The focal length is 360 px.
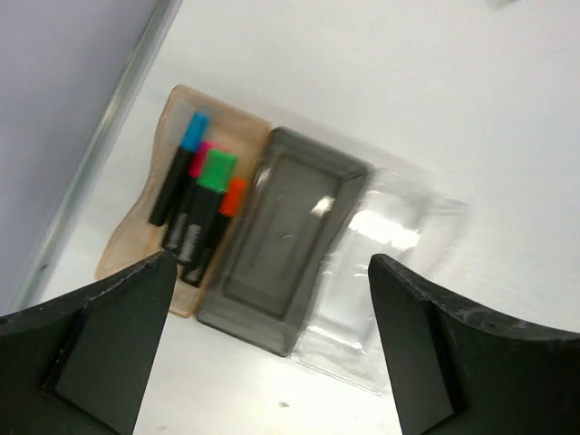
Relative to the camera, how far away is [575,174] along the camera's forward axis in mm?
332

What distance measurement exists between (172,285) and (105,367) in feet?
0.188

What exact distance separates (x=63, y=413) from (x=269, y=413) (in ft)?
0.976

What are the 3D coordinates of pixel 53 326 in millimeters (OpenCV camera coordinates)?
(-49, 22, 75)

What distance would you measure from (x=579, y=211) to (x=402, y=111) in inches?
7.59

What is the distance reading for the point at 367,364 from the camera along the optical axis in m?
0.337

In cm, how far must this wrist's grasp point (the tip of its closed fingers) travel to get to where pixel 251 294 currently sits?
19.3

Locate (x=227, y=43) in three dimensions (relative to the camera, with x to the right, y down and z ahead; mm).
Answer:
(-52, -165, 329)

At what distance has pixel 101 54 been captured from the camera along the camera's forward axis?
1.057ft

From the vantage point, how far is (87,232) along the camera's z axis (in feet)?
1.096

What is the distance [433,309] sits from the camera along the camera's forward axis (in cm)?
8.7

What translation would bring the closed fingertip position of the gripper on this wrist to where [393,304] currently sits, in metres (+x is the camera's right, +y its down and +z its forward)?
(0.042, 0.011, -0.032)

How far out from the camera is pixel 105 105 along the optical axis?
362 millimetres

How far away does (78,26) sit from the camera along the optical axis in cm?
28.2

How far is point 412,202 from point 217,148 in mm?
188

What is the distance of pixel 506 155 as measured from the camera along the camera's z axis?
33.2 cm

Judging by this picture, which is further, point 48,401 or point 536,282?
point 536,282

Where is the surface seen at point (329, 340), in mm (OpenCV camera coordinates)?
(44, 113, 336)

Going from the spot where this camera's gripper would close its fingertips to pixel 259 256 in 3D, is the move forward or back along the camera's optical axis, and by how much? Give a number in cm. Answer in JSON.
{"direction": "forward", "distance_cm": 18.4}

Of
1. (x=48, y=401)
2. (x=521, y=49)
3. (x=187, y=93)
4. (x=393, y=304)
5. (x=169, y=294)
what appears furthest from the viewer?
(x=521, y=49)

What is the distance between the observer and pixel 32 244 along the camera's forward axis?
1.147 feet

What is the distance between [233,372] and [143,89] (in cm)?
28.1

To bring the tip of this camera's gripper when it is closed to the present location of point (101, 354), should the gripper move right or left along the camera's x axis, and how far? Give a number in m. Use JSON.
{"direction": "left", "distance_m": 0.042}

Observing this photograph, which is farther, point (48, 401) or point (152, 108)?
point (152, 108)

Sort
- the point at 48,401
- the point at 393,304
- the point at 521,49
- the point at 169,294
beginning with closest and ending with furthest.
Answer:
the point at 48,401 < the point at 393,304 < the point at 169,294 < the point at 521,49

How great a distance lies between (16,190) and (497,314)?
36.0 cm

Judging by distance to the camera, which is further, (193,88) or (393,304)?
(193,88)
